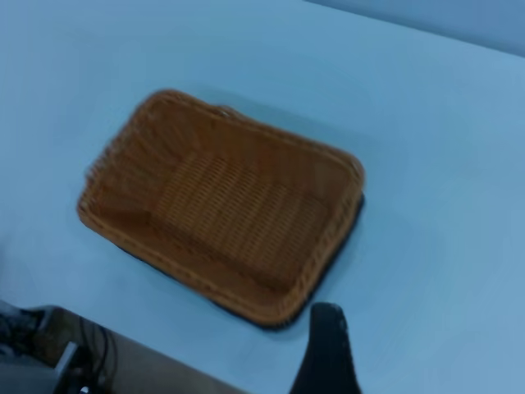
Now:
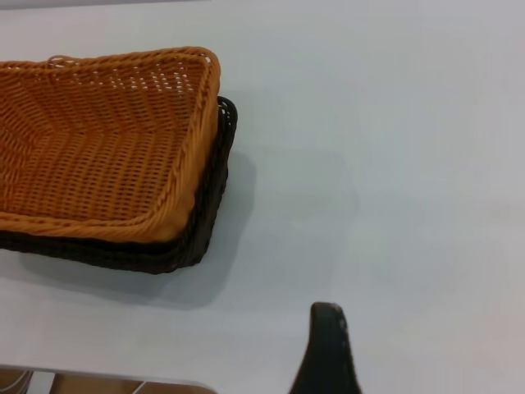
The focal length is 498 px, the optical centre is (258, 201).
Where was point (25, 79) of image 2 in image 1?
[191, 113]
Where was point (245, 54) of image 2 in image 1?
[387, 111]
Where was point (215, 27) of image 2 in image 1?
[366, 70]
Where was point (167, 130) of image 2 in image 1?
[297, 186]
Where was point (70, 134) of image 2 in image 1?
[214, 158]
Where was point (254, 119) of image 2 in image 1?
[377, 187]
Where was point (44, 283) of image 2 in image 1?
[166, 283]
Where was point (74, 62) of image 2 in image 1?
[238, 116]
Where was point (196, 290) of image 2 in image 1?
[285, 335]
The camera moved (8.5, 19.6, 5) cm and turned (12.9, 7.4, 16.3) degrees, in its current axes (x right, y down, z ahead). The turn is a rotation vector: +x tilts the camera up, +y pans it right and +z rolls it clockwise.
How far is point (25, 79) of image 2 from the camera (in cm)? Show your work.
Same point in image 1: (191, 113)
Lens distortion: small
With the camera's turn undone = (191, 113) rotated by (-12.9, -7.4, -16.3) degrees = (119, 256)
Disparity in y = 256 - 79 = 177 px
Pixels from centre = 256 - 201 = 55 px
Depth = (focal length * move down - pixels from centre * move ahead) / disparity = (498 * 19.6 - 55 * 5) / 177 = (9760.8 - 275) / 177 = 9485.8 / 177 = 53.6 cm
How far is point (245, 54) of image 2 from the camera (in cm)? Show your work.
Same point in image 1: (387, 111)
Lens distortion: small
With the camera's turn undone = (387, 111) rotated by (-12.9, -7.4, -16.3) degrees = (305, 201)
Disparity in y = 201 - 54 = 147 px
Pixels from centre = 201 - 201 = 0 px
Depth = (focal length * move down - pixels from centre * move ahead) / disparity = (498 * 19.6 - 0 * 5) / 147 = (9760.8 - 0) / 147 = 9760.8 / 147 = 66.4 cm
